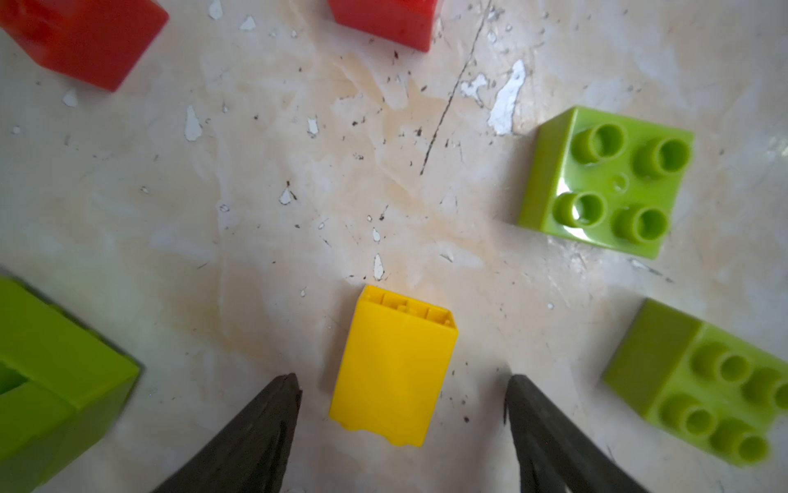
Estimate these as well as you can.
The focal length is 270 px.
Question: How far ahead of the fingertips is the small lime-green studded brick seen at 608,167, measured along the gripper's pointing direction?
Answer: 0.4 in.

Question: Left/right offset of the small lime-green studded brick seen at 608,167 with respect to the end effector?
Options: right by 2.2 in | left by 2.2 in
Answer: right by 2.2 in

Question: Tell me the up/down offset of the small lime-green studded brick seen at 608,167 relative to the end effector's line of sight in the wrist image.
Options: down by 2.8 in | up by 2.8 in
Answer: up by 2.8 in

